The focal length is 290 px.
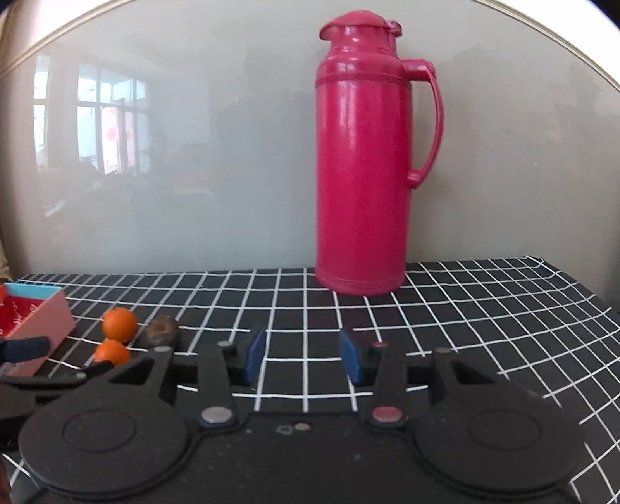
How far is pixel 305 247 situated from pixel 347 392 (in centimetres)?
28.8

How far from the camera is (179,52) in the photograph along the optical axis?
1.146 feet

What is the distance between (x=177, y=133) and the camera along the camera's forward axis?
15.87 inches

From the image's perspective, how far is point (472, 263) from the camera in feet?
1.521

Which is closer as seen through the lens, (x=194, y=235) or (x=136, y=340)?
(x=136, y=340)

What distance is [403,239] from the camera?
371mm

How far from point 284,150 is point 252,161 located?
0.054 meters

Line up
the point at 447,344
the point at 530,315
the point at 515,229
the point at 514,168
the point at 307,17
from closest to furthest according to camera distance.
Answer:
the point at 447,344 < the point at 530,315 < the point at 307,17 < the point at 514,168 < the point at 515,229

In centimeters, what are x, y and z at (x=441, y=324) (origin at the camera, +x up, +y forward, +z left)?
(-7.1, 30.9, -16.2)

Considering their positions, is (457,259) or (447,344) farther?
(457,259)

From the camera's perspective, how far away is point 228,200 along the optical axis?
1.467 ft

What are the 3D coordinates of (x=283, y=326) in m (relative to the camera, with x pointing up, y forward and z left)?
(-0.069, 0.318, 0.023)

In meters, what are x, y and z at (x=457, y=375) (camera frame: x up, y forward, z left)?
(-0.035, 0.076, -0.048)

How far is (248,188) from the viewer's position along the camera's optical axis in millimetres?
441

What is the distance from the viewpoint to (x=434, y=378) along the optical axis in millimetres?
77

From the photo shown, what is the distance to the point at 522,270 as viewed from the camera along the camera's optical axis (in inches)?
16.98

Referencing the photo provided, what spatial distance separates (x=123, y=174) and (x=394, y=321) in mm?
492

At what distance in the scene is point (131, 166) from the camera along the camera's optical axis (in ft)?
1.369

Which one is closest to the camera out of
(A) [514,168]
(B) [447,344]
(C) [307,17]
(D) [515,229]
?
(B) [447,344]

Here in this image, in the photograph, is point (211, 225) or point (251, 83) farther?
point (211, 225)

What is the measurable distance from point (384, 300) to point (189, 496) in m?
0.353

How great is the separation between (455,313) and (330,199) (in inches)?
8.58

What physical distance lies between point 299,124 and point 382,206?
189mm
